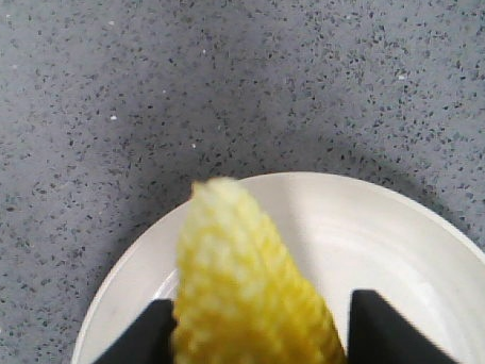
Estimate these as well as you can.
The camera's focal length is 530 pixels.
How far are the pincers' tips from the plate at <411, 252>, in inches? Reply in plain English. Distance from the claw tips to the plate at <411, 252> is estimated at 4.9 in.
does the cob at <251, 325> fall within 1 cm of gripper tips no
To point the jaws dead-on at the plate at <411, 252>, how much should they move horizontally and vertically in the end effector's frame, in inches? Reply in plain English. The alignment correction needed for the plate at <411, 252> in the tool frame is 2.6 in right and 1.3 in down.
